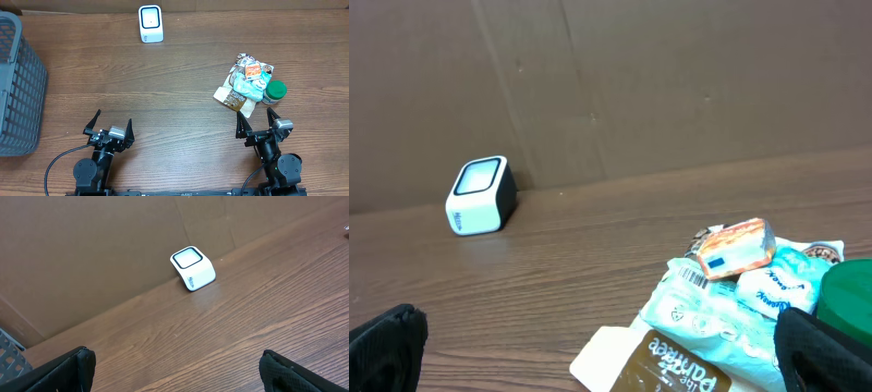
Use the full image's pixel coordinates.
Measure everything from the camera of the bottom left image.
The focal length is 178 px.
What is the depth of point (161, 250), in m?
0.598
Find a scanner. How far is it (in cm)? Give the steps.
Position in the image: (192, 269)
Edges: (179, 276), (208, 258)
Size in the image = sqrt((208 - 179)^2 + (276 - 258)^2) = 34 px
Actual size ≈ 9.4 cm
Distance from the camera = focal length * actual size / size in the image = 178 * 9.4 / 34 = 49.2 cm
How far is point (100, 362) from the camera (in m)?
0.401
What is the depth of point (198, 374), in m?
0.277
